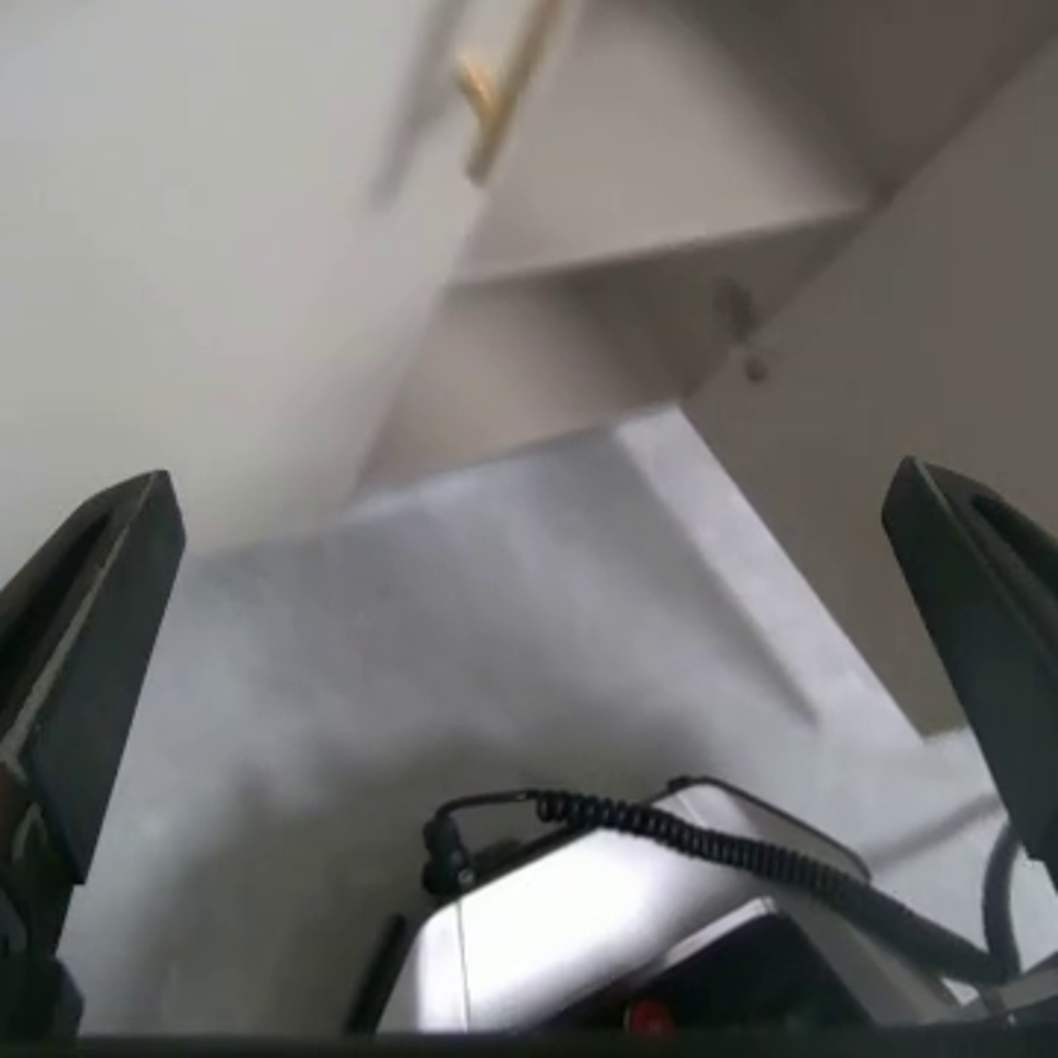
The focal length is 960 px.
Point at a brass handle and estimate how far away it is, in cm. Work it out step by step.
Position in the image: (492, 92)
Edge pixels: (457, 62), (523, 93)
Size in the image = sqrt((523 - 457)**2 + (93 - 62)**2) = 73 px
True size ~ 2.5 cm
Depth = focal length * true size / size in the image = 960 * 2.5 / 73 = 32.9 cm
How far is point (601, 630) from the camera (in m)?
0.968
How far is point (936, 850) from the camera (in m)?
1.013
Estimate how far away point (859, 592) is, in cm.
88.1
